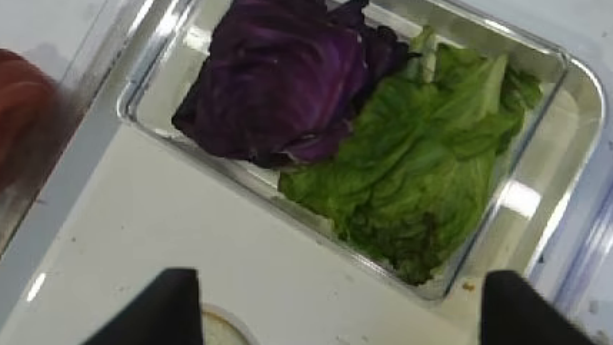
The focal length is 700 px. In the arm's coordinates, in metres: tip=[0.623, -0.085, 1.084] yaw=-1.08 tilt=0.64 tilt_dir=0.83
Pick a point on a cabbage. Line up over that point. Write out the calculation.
Cabbage: at (292, 66)
Where the gripper would land: (454, 300)
Error right in the image ≈ -0.077 m
Error up in the image ≈ 0.117 m
Image right, in the arm's axes = (cos(yaw), sin(yaw)) = (cos(-1.08), sin(-1.08)) = (0.471, -0.882)
Image up, in the arm's axes = (-sin(yaw), cos(yaw)) = (0.882, 0.471)
Move = error right * image right + error up * image up = -0.077 * (0.471, -0.882) + 0.117 * (0.882, 0.471) = (0.067, 0.123) m
Target = tip + move = (0.623, -0.085) + (0.067, 0.123) = (0.690, 0.038) m
Length of the move = sqrt(0.067^2 + 0.123^2) = 0.140 m
Lined up already (within 0.02 m)? 0.140 >= 0.02, so no
